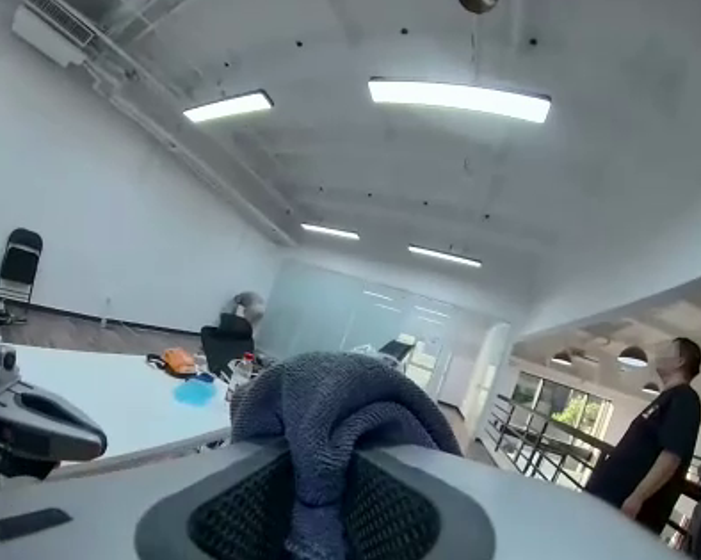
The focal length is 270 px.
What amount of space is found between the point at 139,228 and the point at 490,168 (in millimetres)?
5083

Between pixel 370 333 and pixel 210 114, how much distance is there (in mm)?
4563

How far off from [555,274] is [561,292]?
0.422 meters

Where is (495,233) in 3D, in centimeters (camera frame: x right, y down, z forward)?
(261.5, -85.6, 461.1)

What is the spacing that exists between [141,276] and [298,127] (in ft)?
11.059

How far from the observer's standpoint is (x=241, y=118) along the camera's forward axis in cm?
363.6

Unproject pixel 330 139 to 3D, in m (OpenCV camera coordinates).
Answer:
(-0.275, -2.113, 3.818)

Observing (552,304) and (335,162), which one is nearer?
(552,304)

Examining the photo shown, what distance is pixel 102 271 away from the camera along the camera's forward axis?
9.659 feet

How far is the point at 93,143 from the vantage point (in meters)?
2.409

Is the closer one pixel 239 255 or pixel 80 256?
pixel 80 256

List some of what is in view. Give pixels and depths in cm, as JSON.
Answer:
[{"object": "cloth", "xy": [317, 431], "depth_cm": 8.4}]

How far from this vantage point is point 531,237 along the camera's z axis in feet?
13.785

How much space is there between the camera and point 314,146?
4067 millimetres

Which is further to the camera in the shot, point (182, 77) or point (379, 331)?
point (379, 331)

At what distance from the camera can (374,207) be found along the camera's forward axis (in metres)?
5.265

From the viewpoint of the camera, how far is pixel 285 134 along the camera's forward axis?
12.757 feet

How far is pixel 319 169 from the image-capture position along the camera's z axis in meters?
4.656
